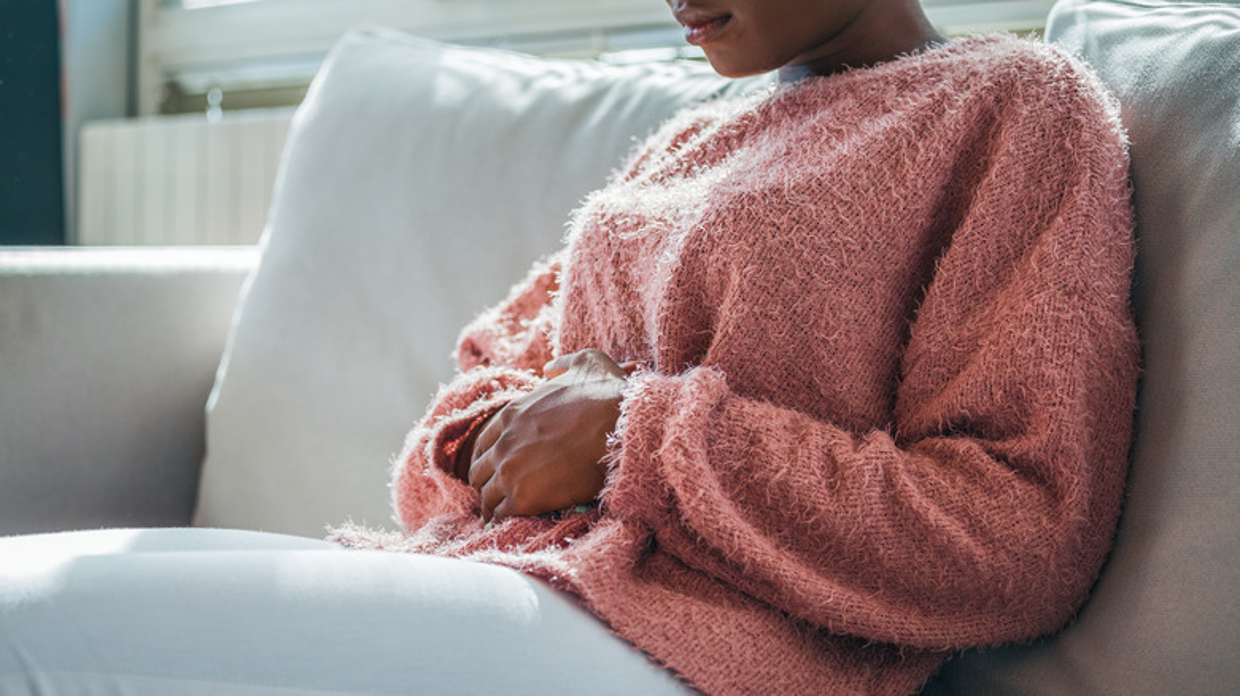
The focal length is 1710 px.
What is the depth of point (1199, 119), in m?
0.996
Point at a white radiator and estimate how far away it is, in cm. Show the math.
Location: (178, 178)
Edge pixels: (78, 197), (279, 161)
Size in pixels = sqrt((279 - 78)^2 + (197 - 161)^2) = 204 px
Real size ≈ 28.2 cm
Distance from the camera = focal length * real size / size in pixels = 1710 * 28.2 / 204 = 236.4 cm
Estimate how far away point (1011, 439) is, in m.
0.947
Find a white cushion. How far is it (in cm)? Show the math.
Location: (401, 255)
Edge pixels: (205, 522), (544, 59)
Size in pixels = sqrt((544 - 205)^2 + (522 - 59)^2) = 574 px
Real size ≈ 47.6 cm
Distance from the camera = focal length * real size / size in pixels = 1710 * 47.6 / 574 = 141.8 cm
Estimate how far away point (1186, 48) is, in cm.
103.0
